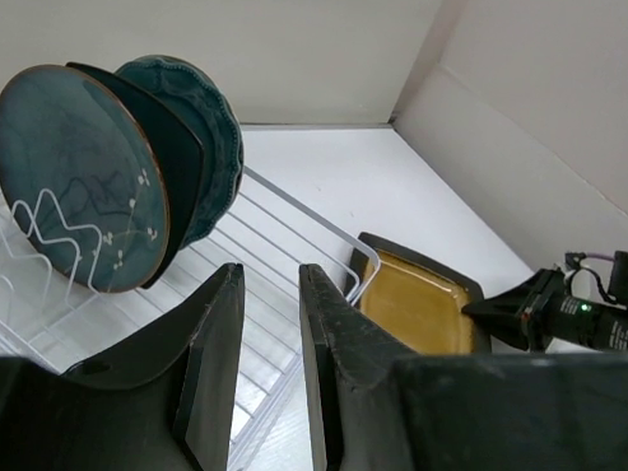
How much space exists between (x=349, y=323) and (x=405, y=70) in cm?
100.0

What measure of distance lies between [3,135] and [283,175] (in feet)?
1.374

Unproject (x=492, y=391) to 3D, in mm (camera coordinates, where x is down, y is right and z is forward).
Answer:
(10, 12, 34)

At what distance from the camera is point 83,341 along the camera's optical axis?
0.456m

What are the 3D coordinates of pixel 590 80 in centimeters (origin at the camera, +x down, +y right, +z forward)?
(-24.3, 43.4, 79.0)

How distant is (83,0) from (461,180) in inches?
28.61

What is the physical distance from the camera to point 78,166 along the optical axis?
1.348 ft

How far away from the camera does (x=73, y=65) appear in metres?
0.385

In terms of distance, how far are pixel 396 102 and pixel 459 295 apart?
0.524 m

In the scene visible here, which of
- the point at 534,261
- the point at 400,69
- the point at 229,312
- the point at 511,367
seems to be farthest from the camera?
the point at 400,69

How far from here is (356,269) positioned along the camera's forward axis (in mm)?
664

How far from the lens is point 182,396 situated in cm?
7.2

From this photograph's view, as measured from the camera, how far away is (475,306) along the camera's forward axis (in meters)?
0.655

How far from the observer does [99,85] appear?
36.7cm

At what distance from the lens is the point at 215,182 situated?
50.5 centimetres

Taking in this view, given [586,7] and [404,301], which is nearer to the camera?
[404,301]

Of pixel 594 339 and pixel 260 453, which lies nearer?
pixel 260 453

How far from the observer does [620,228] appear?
78.8 cm

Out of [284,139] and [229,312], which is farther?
[284,139]

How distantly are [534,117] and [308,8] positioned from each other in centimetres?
43.0

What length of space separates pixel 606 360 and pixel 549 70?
0.929m

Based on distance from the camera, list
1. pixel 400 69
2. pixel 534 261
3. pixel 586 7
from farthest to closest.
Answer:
pixel 400 69
pixel 534 261
pixel 586 7

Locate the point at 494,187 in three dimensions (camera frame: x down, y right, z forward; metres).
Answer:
(-0.090, 0.336, 0.942)
